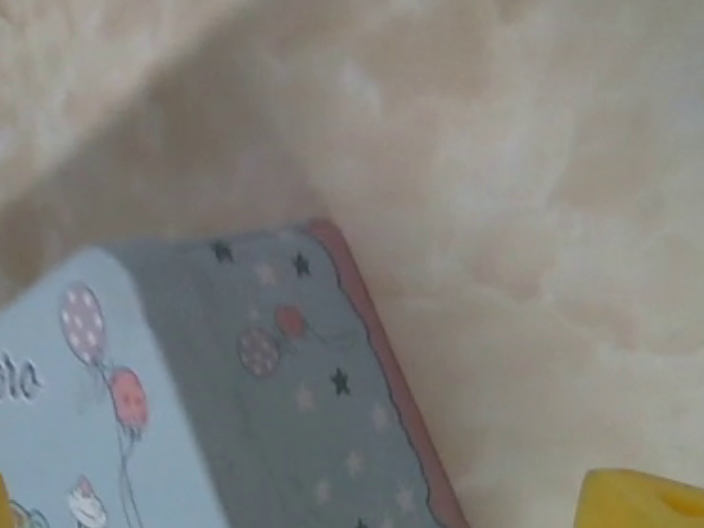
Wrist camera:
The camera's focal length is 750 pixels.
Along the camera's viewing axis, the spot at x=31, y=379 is 6.7 in out.
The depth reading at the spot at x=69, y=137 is 10.7 in.
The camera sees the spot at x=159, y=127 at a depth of 9.5 in.
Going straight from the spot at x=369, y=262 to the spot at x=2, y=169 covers 7.2 in.
